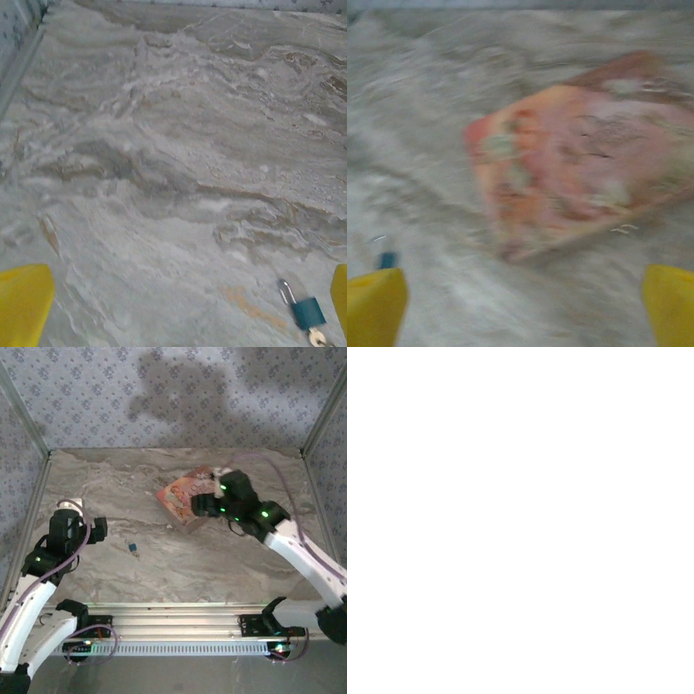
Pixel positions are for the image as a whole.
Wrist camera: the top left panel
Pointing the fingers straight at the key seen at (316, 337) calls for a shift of 4.7 in right and 7.2 in down.
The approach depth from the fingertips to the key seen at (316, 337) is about 4.2 in.
